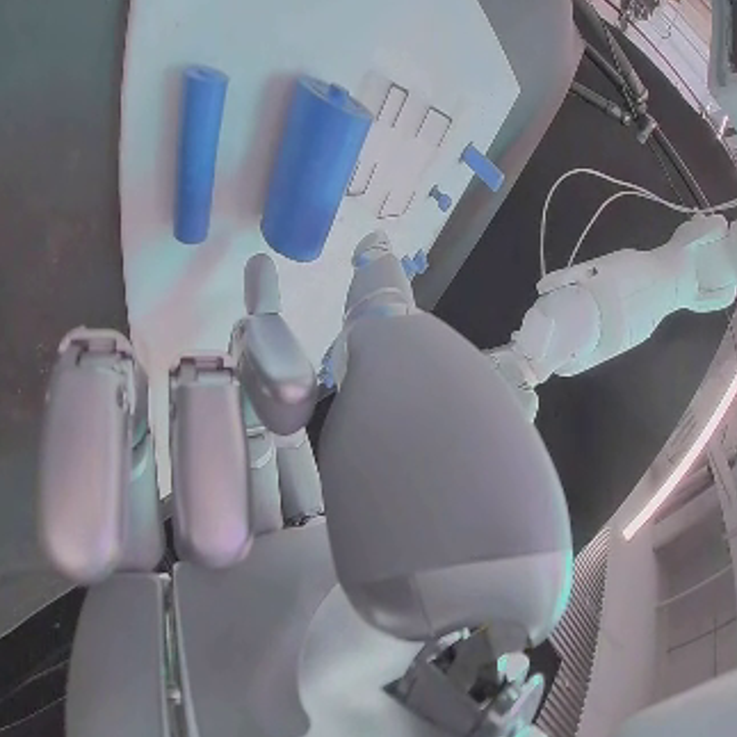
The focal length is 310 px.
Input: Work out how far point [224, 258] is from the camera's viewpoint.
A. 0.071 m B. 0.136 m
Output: B
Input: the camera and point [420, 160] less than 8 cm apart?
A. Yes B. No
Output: B
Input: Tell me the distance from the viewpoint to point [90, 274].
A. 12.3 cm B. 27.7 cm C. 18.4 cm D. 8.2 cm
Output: D
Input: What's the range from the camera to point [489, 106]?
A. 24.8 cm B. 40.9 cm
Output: A
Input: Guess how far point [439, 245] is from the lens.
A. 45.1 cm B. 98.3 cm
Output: A
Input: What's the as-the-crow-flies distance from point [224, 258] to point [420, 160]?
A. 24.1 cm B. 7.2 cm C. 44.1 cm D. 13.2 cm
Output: D
